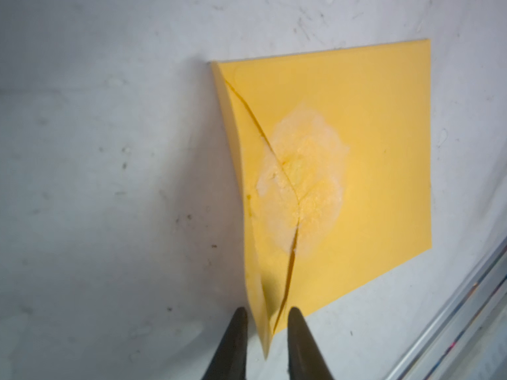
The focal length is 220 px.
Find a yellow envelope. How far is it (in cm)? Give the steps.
Position in the image: (326, 115)
Endpoints: (320, 52), (345, 293)
Size in the image = sqrt((345 - 320)**2 + (293 - 52)**2) = 242 px
True size ~ 10.9 cm
Distance from the camera = focal length * true size / size in the image = 220 * 10.9 / 242 = 9.9 cm
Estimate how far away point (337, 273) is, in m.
0.113
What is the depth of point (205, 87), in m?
0.075
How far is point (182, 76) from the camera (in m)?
0.072
